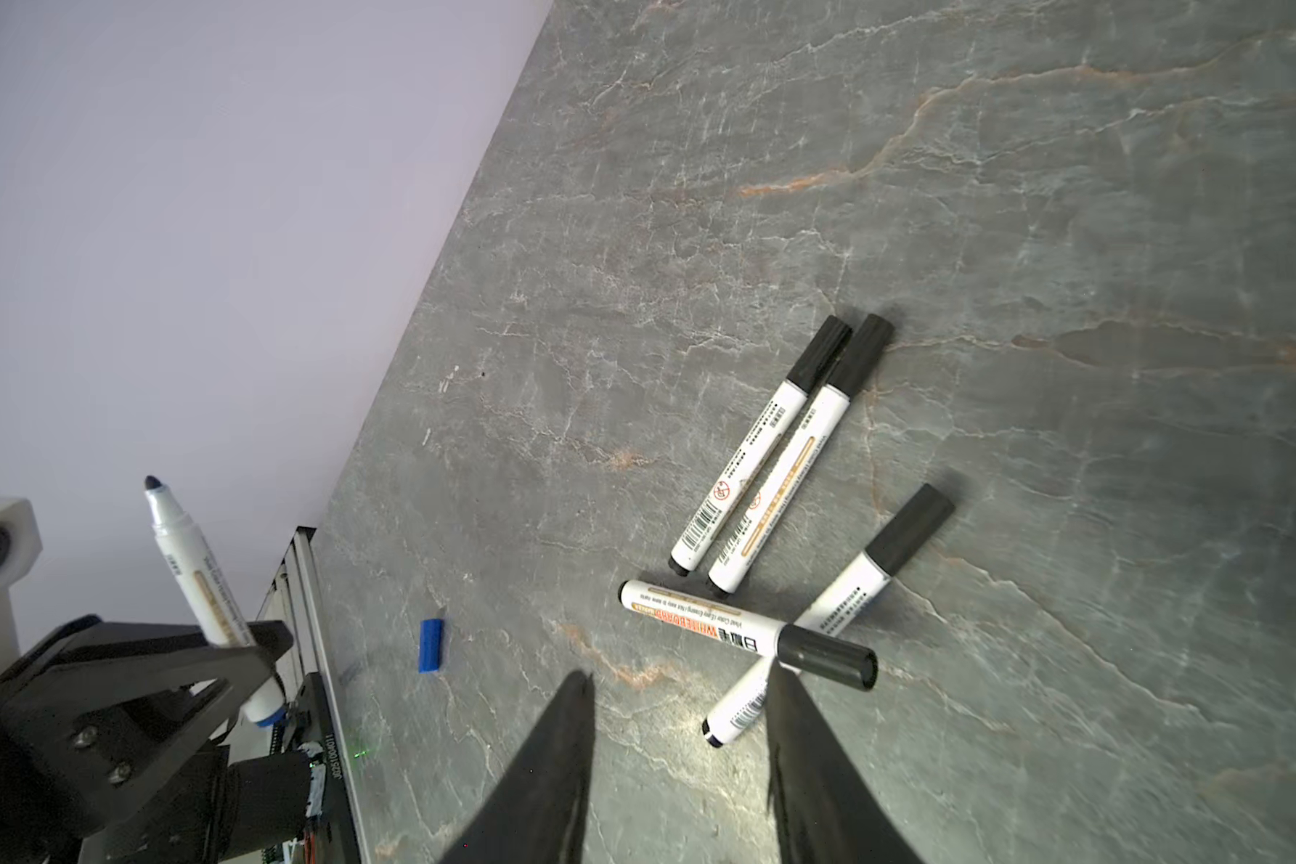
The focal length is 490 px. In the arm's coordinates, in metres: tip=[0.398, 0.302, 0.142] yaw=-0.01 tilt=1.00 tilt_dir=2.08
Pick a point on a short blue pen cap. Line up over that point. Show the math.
Short blue pen cap: pixel (432, 645)
Spot straight below the gripper: (848, 660)
Offset right in the picture: about -0.330 m
Offset up in the picture: about -0.005 m (measured parallel to the ground, though from here the point appears above the landing spot)
Picture right, in the arm's axes = (cos(yaw), sin(yaw)) = (cos(-0.01), sin(-0.01)) = (1.000, -0.010)
Picture up, in the arm's axes = (-sin(yaw), cos(yaw)) = (0.010, 1.000)
Move = offset right * picture right + offset up * picture up = -0.330 * (1.000, -0.010) + (-0.005) * (0.010, 1.000) = (-0.330, -0.002) m
Target = tip + move = (0.398, 0.302) + (-0.330, -0.002) = (0.068, 0.300) m
Distance to move = sqrt((-0.330)^2 + (-0.002)^2) = 0.330 m
Lined up before moving (within 0.02 m)? 0.330 >= 0.02, so no
